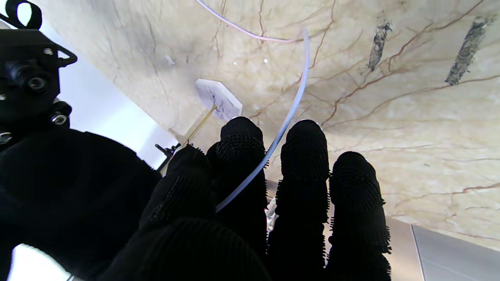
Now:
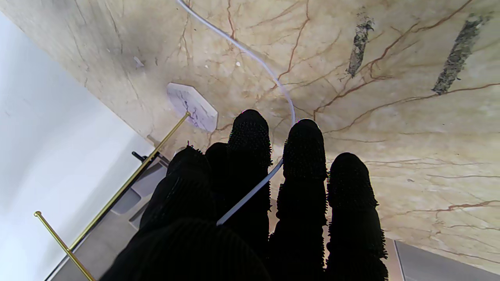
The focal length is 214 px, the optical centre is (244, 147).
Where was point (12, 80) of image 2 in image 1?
hidden
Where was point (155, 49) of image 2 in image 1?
[187, 49]
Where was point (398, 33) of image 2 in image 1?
[413, 33]
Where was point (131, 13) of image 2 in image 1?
[167, 17]
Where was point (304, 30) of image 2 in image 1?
[329, 30]
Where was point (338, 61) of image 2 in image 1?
[359, 57]
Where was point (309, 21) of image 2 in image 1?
[334, 23]
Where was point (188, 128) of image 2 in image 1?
[213, 121]
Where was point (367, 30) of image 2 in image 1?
[386, 30]
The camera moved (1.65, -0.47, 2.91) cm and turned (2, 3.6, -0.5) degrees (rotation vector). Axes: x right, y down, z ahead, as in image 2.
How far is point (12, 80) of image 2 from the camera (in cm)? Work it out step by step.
In image 1: hidden, so can't triangulate
Depth by eye ≈ 105.9 cm
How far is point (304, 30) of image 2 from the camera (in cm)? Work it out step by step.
In image 1: (329, 30)
Lens distortion: small
With the camera's turn undone = (329, 30) rotated by (-2, -3.6, 0.5) degrees = (313, 43)
Disparity in y = 43 − 30 = 13 px
Pixels from centre = 43 − 147 = -104 px
Depth = (focal length × move down − pixels from centre × move ahead) ÷ disparity = (214 × (-0.47) − (-104) × 2.91) ÷ 13 = (-100.58 − (-302.64)) ÷ 13 = 202.06 ÷ 13 = 15.5 cm
